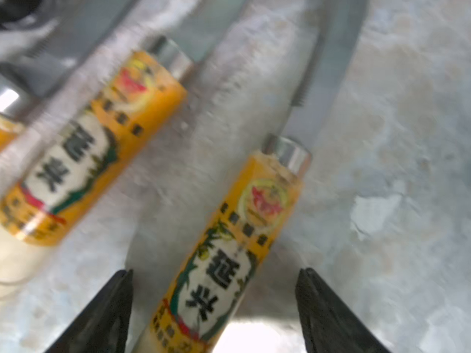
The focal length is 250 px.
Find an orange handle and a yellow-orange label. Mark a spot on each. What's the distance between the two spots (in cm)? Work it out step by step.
Orange handle: at (180, 335), depth ≈ 7.6 cm
Yellow-orange label: at (106, 135), depth ≈ 7.6 cm
Offset in the image plane ≈ 6.1 cm
Depth offset = 7.6 − 7.6 = 0.0 cm
Straight-line distance = √(offset in the image plane² + depth offset²) = √(6.1² + 0.0²) = 6.1 cm
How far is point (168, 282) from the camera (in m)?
0.097
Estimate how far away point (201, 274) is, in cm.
7.7
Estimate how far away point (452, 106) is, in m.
0.097
